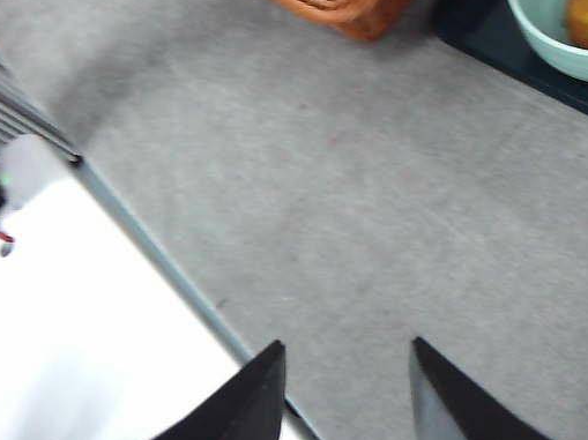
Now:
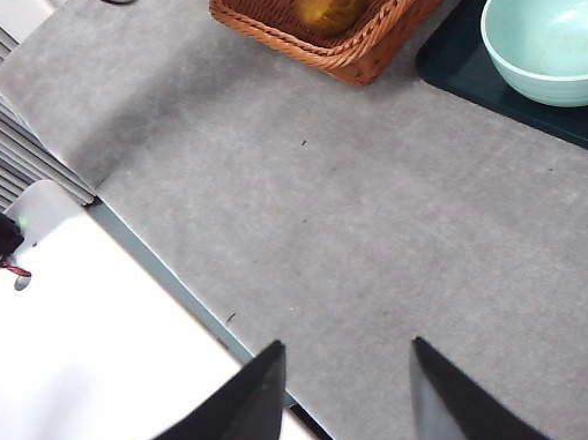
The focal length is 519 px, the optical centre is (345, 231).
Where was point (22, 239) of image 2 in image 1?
[3, 202]
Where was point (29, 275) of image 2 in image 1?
[13, 241]
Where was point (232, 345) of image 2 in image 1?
[222, 334]
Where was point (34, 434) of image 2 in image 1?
[21, 414]
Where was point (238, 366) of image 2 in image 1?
[230, 358]
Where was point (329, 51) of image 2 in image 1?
[331, 4]
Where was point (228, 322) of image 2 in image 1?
[218, 308]
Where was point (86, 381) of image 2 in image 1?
[71, 362]
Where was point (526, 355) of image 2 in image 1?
[539, 371]
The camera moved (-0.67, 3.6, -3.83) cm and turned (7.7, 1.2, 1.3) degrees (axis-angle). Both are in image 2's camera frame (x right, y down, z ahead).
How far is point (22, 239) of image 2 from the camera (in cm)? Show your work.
Same point in image 1: (3, 202)
Lens distortion: small
With the camera's turn undone = (3, 202) rotated by (-7.7, -1.2, -1.3) degrees = (-14, 280)
Disparity in y = 280 - 239 = 41 px
Pixels from centre = 280 - 231 = 49 px
Depth = (focal length * move down - pixels from centre * move ahead) / disparity = (519 * 3.6 - 49 * (-3.83)) / 41 = (1868.4 - (-187.67)) / 41 = 2056.07 / 41 = 50.1 cm
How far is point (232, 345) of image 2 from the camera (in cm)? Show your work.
Same point in image 1: (222, 334)
Lens distortion: small
With the camera's turn undone = (222, 334) rotated by (-7.7, -1.2, -1.3) degrees = (209, 413)
Disparity in y = 413 - 345 = 68 px
Pixels from centre = 413 - 231 = 182 px
Depth = (focal length * move down - pixels from centre * move ahead) / disparity = (519 * 3.6 - 182 * (-3.83)) / 68 = (1868.4 - (-697.06)) / 68 = 2565.46 / 68 = 37.7 cm
